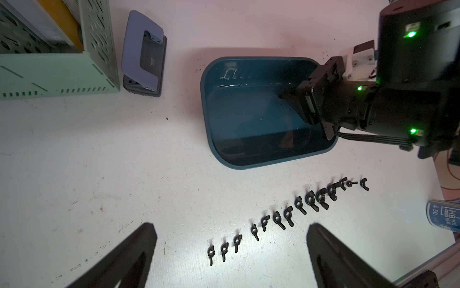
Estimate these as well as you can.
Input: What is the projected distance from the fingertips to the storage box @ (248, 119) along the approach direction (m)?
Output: About 0.236 m, forward only.
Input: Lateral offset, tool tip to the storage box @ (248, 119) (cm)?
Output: Approximately 3.6 cm right.
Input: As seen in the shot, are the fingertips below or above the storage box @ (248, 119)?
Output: In the shot, the fingertips are below the storage box @ (248, 119).
